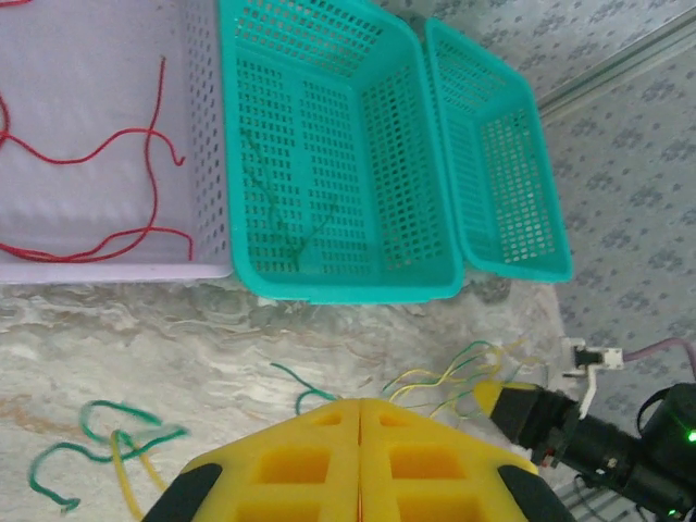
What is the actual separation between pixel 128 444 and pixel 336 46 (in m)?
0.481

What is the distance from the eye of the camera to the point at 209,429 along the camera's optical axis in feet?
1.217

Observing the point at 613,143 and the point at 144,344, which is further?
the point at 613,143

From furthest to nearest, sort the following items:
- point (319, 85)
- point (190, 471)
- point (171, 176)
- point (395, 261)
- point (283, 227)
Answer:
point (319, 85) → point (395, 261) → point (283, 227) → point (171, 176) → point (190, 471)

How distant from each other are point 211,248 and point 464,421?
0.398 m

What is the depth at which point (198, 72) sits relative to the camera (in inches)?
16.05

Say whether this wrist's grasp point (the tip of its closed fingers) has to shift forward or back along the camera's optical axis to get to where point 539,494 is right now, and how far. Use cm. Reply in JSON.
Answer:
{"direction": "back", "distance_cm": 3.7}

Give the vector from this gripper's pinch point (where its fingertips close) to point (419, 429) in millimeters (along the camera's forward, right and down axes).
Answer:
(-18, 10, -6)

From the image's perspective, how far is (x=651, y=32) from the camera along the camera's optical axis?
716 millimetres

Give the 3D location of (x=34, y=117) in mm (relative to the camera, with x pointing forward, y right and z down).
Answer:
(349, -264, -119)

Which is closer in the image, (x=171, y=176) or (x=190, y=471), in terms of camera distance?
(x=190, y=471)

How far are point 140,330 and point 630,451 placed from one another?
0.453 meters

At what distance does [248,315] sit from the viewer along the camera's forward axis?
0.419 meters

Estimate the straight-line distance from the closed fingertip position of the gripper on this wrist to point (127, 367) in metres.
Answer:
0.318

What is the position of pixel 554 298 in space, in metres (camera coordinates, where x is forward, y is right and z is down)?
(0.779, 0.368, 0.067)

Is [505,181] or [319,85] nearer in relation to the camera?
[319,85]

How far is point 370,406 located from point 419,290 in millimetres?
340

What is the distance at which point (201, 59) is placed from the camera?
1.317ft

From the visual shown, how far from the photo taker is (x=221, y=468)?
2.46 inches

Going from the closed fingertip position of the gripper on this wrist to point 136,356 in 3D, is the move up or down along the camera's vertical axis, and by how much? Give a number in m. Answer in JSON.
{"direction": "down", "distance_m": 0.043}

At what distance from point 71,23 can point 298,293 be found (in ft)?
1.078

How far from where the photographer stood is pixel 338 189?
528 millimetres

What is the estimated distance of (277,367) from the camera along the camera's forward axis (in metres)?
0.420

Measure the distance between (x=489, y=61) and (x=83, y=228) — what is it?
0.587 metres

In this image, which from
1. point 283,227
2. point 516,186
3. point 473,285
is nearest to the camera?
point 283,227

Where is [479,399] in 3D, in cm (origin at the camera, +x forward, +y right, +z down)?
(45.9, 13.6, 14.9)

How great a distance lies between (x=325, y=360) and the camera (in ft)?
1.505
